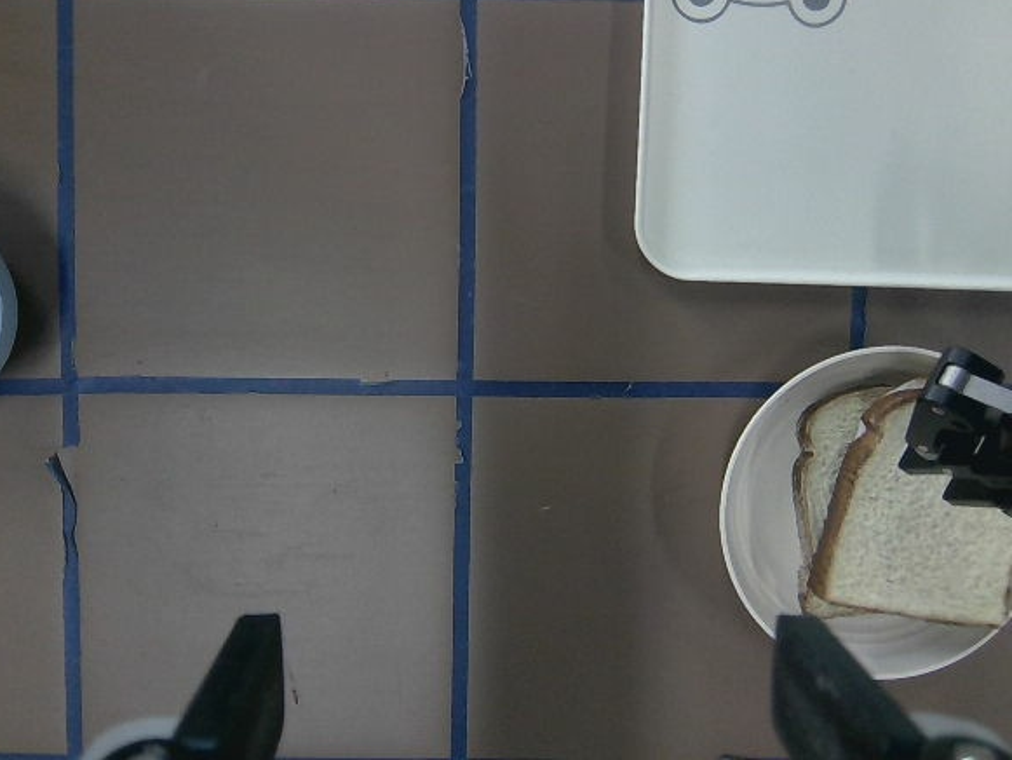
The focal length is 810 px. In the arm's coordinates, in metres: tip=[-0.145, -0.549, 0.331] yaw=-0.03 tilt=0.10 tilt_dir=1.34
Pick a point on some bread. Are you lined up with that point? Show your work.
Bread: at (901, 551)
Spot straight below the gripper: (473, 433)
Offset right in the picture ≈ 0.245 m
Offset up in the picture ≈ -0.071 m
Picture right, in the arm's axes = (cos(yaw), sin(yaw)) = (cos(-0.03), sin(-0.03)) = (1.000, -0.030)
Picture up, in the arm's axes = (-sin(yaw), cos(yaw)) = (0.030, 1.000)
Move = offset right * picture right + offset up * picture up = 0.245 * (1.000, -0.030) + (-0.071) * (0.030, 1.000) = (0.243, -0.078) m
New position = tip + move = (-0.145, -0.549) + (0.243, -0.078) = (0.098, -0.627) m
Distance to move = sqrt(0.243^2 + (-0.078)^2) = 0.255 m
Lined up (within 0.02 m)? 0.255 >= 0.02, so no
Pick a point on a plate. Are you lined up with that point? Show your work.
Plate: at (894, 647)
Spot straight below the gripper: (473, 433)
Offset right in the picture ≈ 0.254 m
Offset up in the picture ≈ -0.136 m
Picture right, in the arm's axes = (cos(yaw), sin(yaw)) = (cos(-0.03), sin(-0.03)) = (1.000, -0.030)
Picture up, in the arm's axes = (-sin(yaw), cos(yaw)) = (0.030, 1.000)
Move = offset right * picture right + offset up * picture up = 0.254 * (1.000, -0.030) + (-0.136) * (0.030, 1.000) = (0.250, -0.144) m
New position = tip + move = (-0.145, -0.549) + (0.250, -0.144) = (0.105, -0.693) m
Distance to move = sqrt(0.250^2 + (-0.144)^2) = 0.289 m
Lined up (within 0.02 m)? 0.289 >= 0.02, so no
